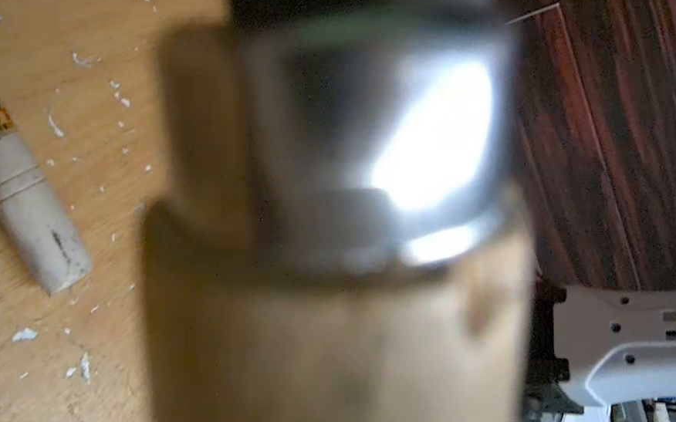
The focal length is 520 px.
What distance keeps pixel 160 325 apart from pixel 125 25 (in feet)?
0.867

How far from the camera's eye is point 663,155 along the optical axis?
0.577m

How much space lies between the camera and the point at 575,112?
59.3cm

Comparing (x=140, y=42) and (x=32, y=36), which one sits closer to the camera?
(x=32, y=36)

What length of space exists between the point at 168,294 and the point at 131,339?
22.6 cm

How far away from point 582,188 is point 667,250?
0.371 ft

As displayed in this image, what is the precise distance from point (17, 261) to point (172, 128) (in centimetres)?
20.6

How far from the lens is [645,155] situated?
0.584 m

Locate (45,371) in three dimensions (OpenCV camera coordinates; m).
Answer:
(-0.133, 0.068, 0.235)

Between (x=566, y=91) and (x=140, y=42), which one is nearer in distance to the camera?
(x=140, y=42)

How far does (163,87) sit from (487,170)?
4.4 centimetres

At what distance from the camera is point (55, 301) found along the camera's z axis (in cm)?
24.1

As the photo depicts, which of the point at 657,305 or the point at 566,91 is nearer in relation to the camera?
the point at 657,305

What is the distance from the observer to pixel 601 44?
549 millimetres

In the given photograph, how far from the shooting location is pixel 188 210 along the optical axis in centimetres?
6.7

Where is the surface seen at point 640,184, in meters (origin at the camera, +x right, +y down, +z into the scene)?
(0.338, -0.030, 0.602)

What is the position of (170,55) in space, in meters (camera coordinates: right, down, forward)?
(-0.022, -0.019, 0.065)

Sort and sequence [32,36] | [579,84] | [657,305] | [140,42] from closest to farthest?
[32,36]
[140,42]
[657,305]
[579,84]

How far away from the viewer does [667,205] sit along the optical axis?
23.60 inches

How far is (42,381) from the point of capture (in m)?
0.234

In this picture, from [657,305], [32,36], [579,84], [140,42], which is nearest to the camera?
[32,36]

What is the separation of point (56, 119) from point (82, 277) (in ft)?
0.244

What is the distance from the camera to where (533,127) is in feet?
2.036
